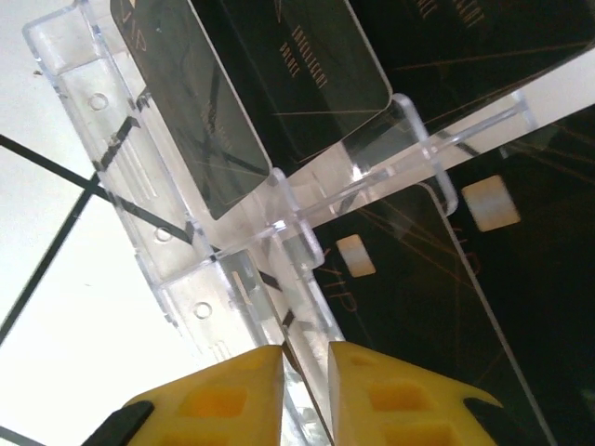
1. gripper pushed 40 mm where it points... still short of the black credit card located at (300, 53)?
no
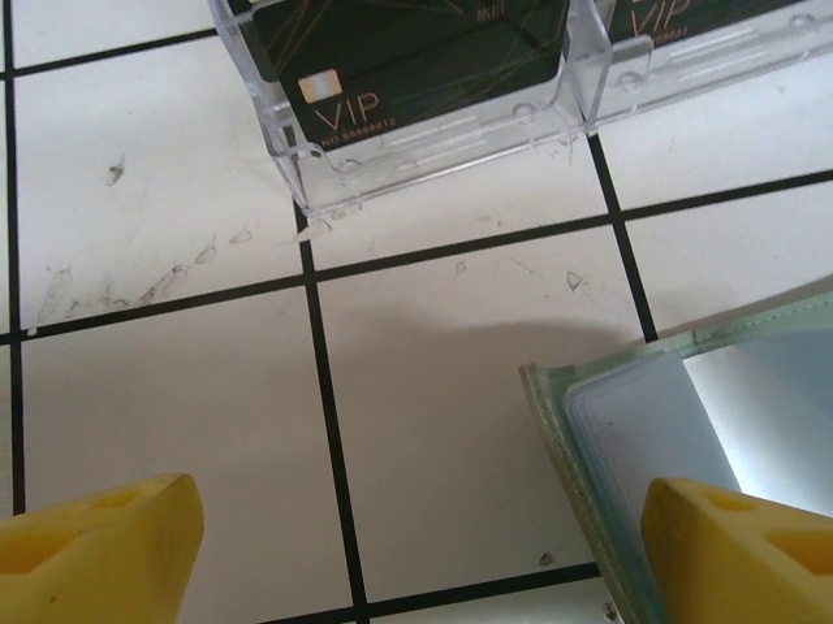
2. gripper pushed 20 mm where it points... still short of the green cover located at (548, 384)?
yes
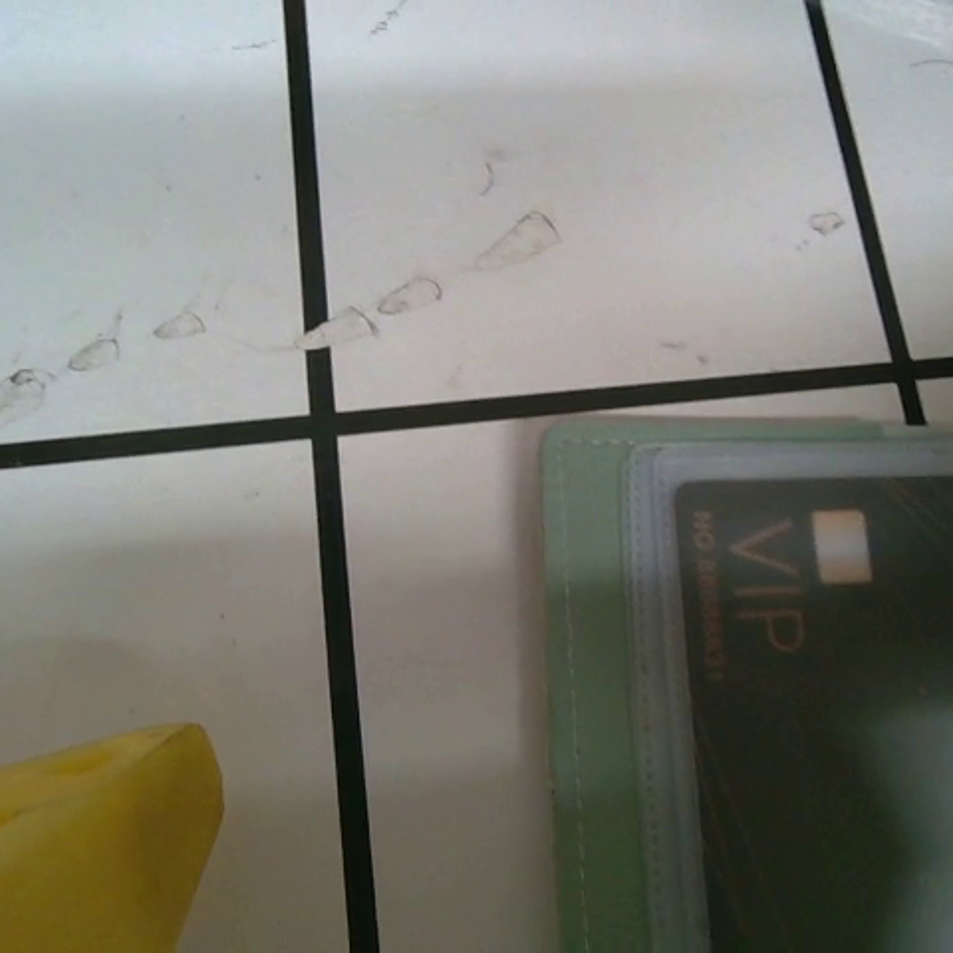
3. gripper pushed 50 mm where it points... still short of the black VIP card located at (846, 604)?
no
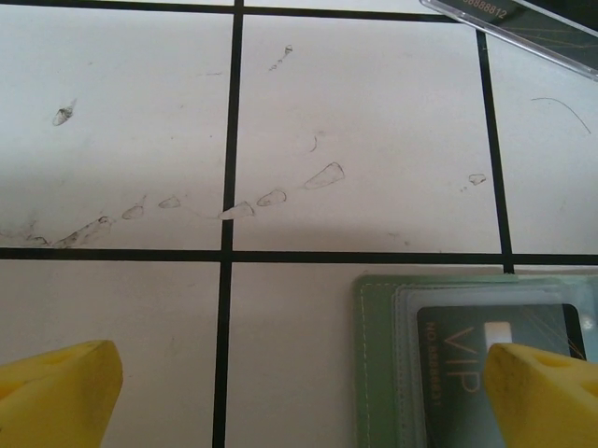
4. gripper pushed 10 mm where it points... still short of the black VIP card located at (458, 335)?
yes
